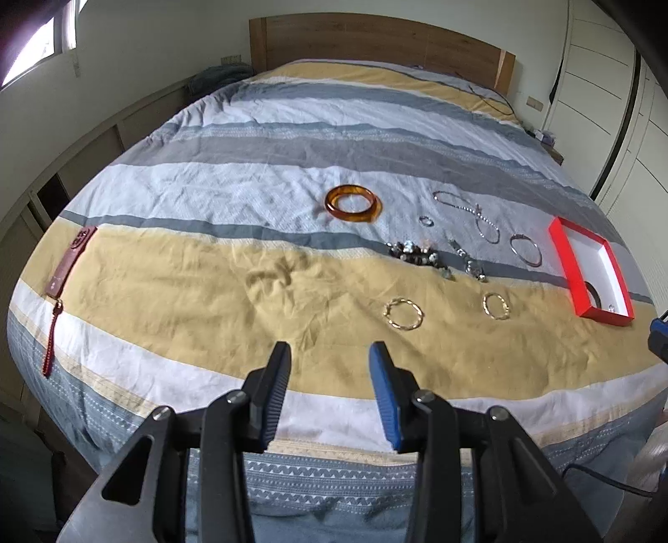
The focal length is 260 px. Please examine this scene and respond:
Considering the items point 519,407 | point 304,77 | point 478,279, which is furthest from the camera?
point 304,77

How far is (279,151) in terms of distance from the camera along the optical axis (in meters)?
0.478

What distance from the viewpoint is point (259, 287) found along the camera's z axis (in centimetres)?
27.5

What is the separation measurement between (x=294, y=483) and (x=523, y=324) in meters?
0.303

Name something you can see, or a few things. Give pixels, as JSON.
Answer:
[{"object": "dark beaded bracelet", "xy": [418, 255]}, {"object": "thin silver chain", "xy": [477, 214]}, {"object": "plain silver bangle", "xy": [525, 250]}, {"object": "tiny ring", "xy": [426, 221]}, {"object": "amber bangle", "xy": [353, 204]}, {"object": "chunky silver bracelet", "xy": [470, 261]}]

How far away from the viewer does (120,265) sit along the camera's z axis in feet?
0.909

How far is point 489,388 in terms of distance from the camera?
0.209 metres

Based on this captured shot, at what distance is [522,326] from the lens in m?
0.250

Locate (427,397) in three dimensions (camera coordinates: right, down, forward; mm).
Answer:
(33, 39, 76)

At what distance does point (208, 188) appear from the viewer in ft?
1.270

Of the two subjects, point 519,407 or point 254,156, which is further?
point 254,156

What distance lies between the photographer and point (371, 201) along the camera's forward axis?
0.367 m

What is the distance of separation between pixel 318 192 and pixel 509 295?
1.040 feet

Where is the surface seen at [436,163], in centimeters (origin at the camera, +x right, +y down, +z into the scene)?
(22.3, -24.8, 46.6)

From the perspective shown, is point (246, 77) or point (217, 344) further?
point (246, 77)

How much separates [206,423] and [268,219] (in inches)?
12.32

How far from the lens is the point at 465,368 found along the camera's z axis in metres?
0.222

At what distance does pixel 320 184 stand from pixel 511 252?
1.083ft
